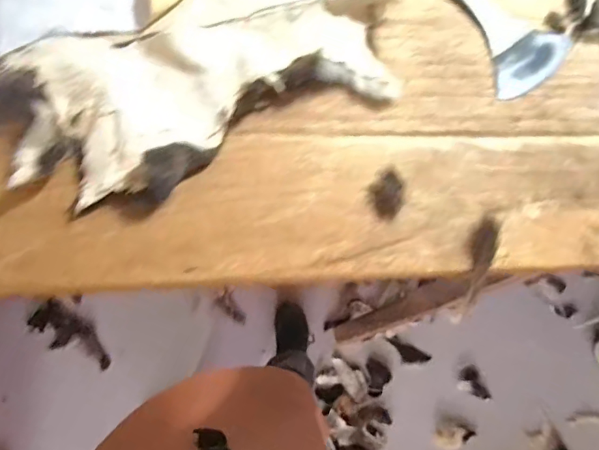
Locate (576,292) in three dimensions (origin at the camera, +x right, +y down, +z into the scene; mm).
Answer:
(689, 159, 1290)

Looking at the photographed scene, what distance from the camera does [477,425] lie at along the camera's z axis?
1201 mm

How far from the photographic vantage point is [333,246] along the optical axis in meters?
0.349

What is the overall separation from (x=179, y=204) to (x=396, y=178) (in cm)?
16.6

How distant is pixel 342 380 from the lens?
1181 mm

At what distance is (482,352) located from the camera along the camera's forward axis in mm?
1245

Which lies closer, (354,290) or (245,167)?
(245,167)

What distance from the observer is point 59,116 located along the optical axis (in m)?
0.315

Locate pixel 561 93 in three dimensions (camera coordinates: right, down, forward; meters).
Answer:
(0.221, -0.115, 0.412)

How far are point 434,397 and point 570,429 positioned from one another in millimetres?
309

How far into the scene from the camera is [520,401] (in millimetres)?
1230

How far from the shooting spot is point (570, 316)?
4.187 feet

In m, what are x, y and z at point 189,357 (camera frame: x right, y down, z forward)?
(-0.276, 0.318, 1.132)

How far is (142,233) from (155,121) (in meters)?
0.088

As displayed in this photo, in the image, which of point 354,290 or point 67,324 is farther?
point 354,290

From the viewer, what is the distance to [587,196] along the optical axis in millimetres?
393

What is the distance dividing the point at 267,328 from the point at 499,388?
1.872 ft

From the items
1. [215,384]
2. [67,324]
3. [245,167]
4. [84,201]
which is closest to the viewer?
[84,201]

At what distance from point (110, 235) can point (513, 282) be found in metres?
1.175

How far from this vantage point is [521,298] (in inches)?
50.10

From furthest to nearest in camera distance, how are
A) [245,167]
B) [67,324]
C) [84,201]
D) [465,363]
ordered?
1. [465,363]
2. [67,324]
3. [245,167]
4. [84,201]

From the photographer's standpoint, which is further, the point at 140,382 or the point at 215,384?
the point at 140,382

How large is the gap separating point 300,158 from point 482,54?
0.192 m
